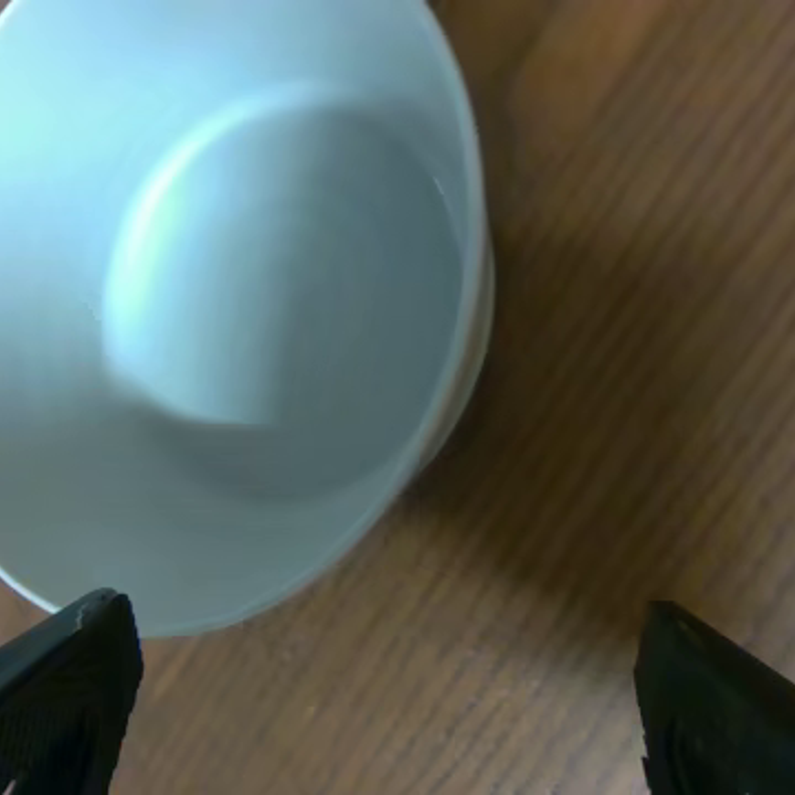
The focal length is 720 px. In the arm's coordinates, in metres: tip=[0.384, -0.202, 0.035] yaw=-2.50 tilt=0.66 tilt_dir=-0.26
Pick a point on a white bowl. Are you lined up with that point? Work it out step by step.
White bowl: at (195, 301)
Spot straight below the gripper: (481, 595)
Gap right in the image ~ -0.068 m
Gap up in the image ~ 0.062 m
Image right, in the arm's axes = (cos(yaw), sin(yaw)) = (cos(-2.50), sin(-2.50)) = (-0.801, -0.598)
Image up, in the arm's axes = (-sin(yaw), cos(yaw)) = (0.598, -0.801)
Move = gap right * image right + gap up * image up = -0.068 * (-0.801, -0.598) + 0.062 * (0.598, -0.801) = (0.092, -0.009) m
Target = tip + move = (0.384, -0.202) + (0.092, -0.009) = (0.476, -0.211) m
Distance to move = sqrt(0.092**2 + (-0.009)**2) = 0.092 m
Lined up (within 0.02 m)? 0.092 >= 0.02, so no
